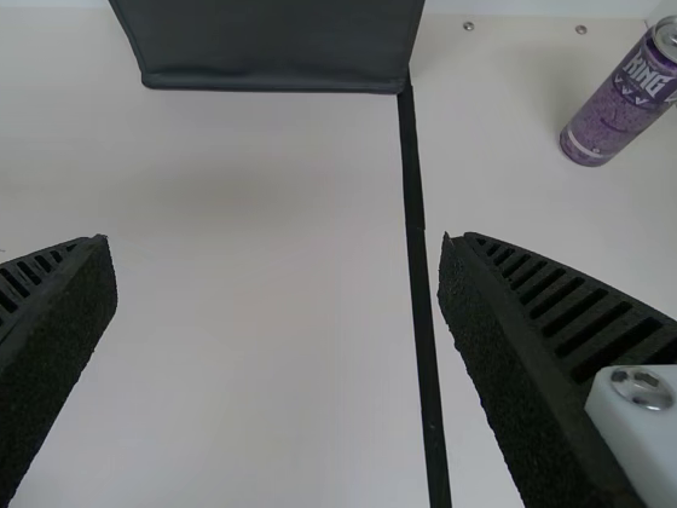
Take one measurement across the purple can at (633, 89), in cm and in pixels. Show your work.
Real size ≈ 5.6 cm
Endpoints: (613, 72), (663, 114)
Apparent size = √((663 - 613)² + (114 - 72)²) = 65 px
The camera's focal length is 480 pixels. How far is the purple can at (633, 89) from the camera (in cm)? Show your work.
Distance = focal length · real size / apparent size = 480 · 5.6 / 65 = 41.4 cm
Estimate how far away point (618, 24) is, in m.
0.587
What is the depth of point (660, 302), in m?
0.443
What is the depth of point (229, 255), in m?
0.457
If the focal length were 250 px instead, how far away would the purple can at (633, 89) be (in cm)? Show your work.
Distance = focal length · real size / apparent size = 250 · 5.6 / 65 = 21.5 cm
